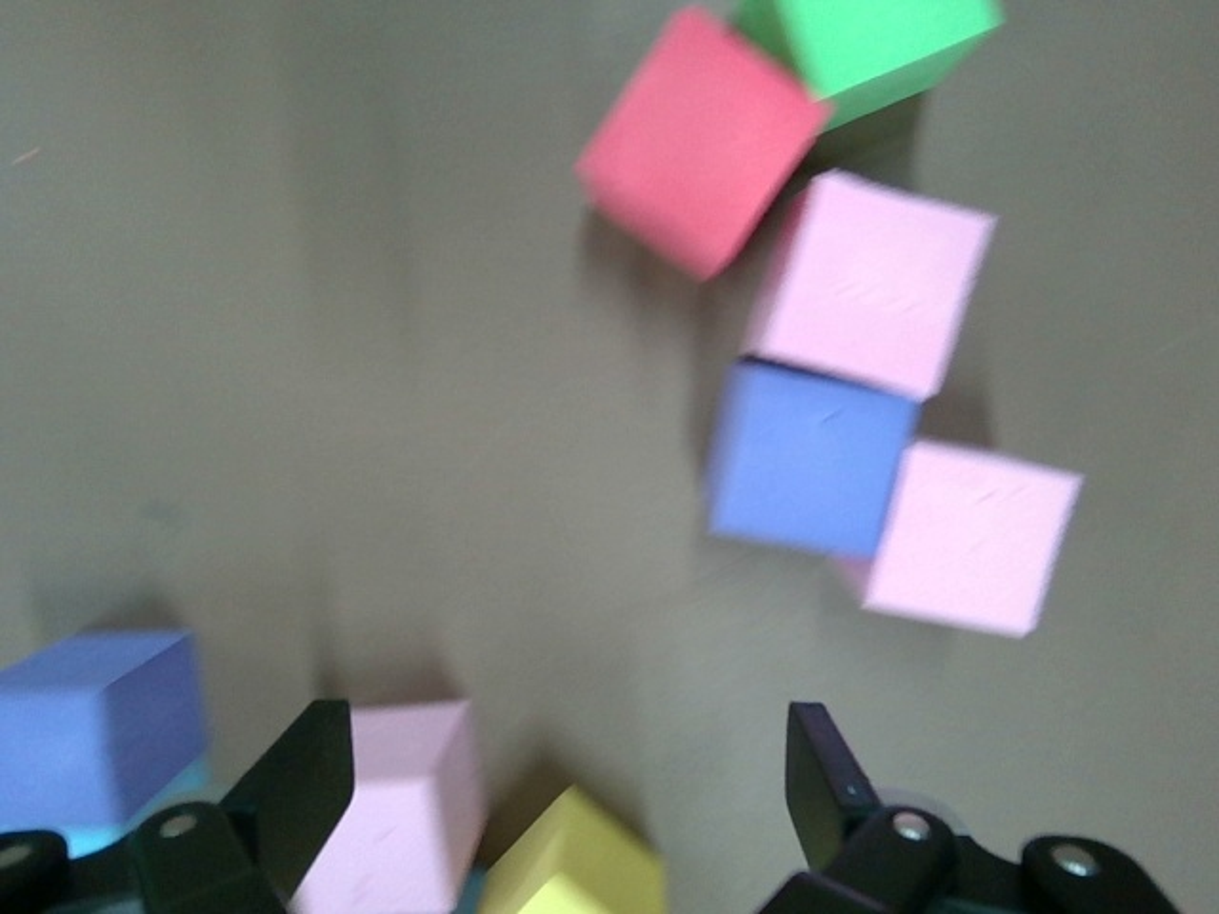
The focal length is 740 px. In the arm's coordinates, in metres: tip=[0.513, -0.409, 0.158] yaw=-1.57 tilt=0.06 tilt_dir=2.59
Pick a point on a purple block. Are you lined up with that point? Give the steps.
Purple block: pixel (103, 724)
Where the gripper would land: (604, 553)
Gap right in the image ~ -0.196 m
Gap up in the image ~ -0.052 m
Image right, in the arm's axes = (cos(yaw), sin(yaw)) = (cos(-1.57), sin(-1.57)) = (0.001, -1.000)
Image up, in the arm's axes = (-sin(yaw), cos(yaw)) = (1.000, 0.001)
Move = gap right * image right + gap up * image up = -0.196 * (0.001, -1.000) + (-0.052) * (1.000, 0.001) = (-0.052, 0.196) m
Goal = tip + move = (0.513, -0.409) + (-0.052, 0.196) = (0.461, -0.213) m
Length of the move = sqrt((-0.052)**2 + 0.196**2) = 0.203 m
Lined up (within 0.02 m)? 0.203 >= 0.02, so no
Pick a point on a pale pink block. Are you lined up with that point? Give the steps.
Pale pink block: pixel (976, 524)
Where the gripper would land: (604, 553)
Gap right in the image ~ 0.135 m
Gap up in the image ~ 0.025 m
Image right, in the arm's axes = (cos(yaw), sin(yaw)) = (cos(-1.57), sin(-1.57)) = (0.001, -1.000)
Image up, in the arm's axes = (-sin(yaw), cos(yaw)) = (1.000, 0.001)
Move = gap right * image right + gap up * image up = 0.135 * (0.001, -1.000) + 0.025 * (1.000, 0.001) = (0.025, -0.135) m
Goal = tip + move = (0.513, -0.409) + (0.025, -0.135) = (0.538, -0.544) m
Length of the move = sqrt(0.025**2 + (-0.135)**2) = 0.137 m
Lined up (within 0.02 m)? 0.137 >= 0.02, so no
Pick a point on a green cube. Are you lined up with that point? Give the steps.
Green cube: pixel (865, 56)
Where the gripper would land: (604, 553)
Gap right in the image ~ 0.093 m
Gap up in the image ~ 0.181 m
Image right, in the arm's axes = (cos(yaw), sin(yaw)) = (cos(-1.57), sin(-1.57)) = (0.001, -1.000)
Image up, in the arm's axes = (-sin(yaw), cos(yaw)) = (1.000, 0.001)
Move = gap right * image right + gap up * image up = 0.093 * (0.001, -1.000) + 0.181 * (1.000, 0.001) = (0.181, -0.093) m
Goal = tip + move = (0.513, -0.409) + (0.181, -0.093) = (0.694, -0.502) m
Length of the move = sqrt(0.181**2 + (-0.093)**2) = 0.203 m
Lined up (within 0.02 m)? 0.203 >= 0.02, so no
